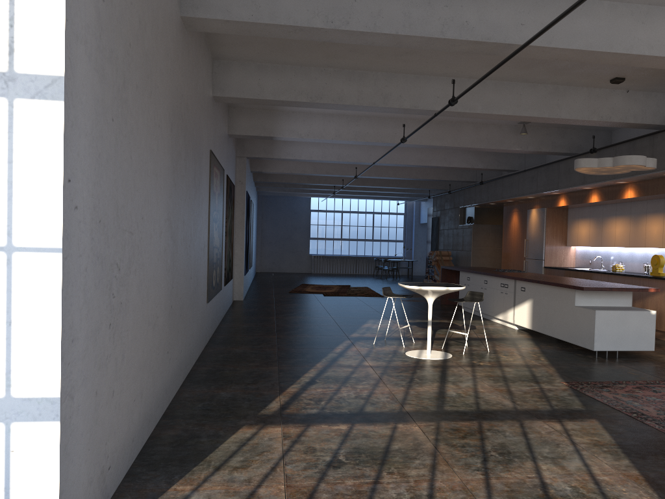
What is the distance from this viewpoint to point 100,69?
112 inches

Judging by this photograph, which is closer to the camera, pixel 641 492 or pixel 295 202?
pixel 641 492

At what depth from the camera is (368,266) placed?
27.4 m

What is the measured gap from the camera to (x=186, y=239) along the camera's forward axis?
5.86 m

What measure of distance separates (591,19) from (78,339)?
5532mm

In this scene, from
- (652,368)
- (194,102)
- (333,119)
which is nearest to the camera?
(194,102)

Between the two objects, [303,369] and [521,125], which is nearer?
[303,369]

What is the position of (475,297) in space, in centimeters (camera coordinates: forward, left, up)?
(820, -168, -51)

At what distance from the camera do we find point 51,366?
7.85 feet

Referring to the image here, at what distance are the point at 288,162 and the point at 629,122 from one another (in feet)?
33.0

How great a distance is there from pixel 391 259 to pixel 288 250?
4.99m

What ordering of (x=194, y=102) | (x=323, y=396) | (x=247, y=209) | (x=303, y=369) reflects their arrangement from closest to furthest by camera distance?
(x=323, y=396)
(x=194, y=102)
(x=303, y=369)
(x=247, y=209)

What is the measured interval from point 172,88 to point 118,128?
1823 mm

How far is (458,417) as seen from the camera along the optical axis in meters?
4.94

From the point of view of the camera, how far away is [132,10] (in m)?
3.46

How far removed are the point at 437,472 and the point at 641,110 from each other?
24.8 feet

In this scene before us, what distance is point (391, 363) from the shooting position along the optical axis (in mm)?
7093

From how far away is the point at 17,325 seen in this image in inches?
93.3

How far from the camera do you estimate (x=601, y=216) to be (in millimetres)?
12367

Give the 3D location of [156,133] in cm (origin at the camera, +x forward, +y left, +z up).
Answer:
(426, 148, 95)

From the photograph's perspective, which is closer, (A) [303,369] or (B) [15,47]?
(B) [15,47]

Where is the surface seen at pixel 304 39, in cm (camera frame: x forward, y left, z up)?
(568, 52, 220)

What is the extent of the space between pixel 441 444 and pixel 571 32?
420 centimetres
